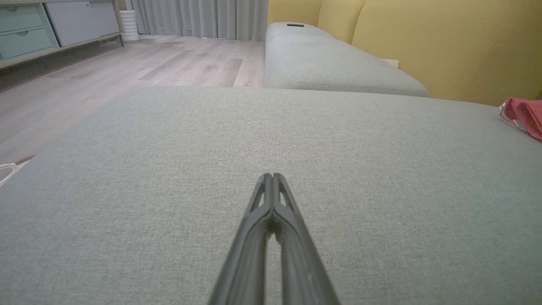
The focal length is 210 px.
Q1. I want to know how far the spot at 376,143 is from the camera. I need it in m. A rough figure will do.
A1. 0.29 metres.

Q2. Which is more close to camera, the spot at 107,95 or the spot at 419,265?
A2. Going with the spot at 419,265.

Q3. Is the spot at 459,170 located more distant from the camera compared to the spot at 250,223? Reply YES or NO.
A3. YES

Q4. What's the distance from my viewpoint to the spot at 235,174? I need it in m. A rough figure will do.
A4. Its depth is about 0.23 metres.

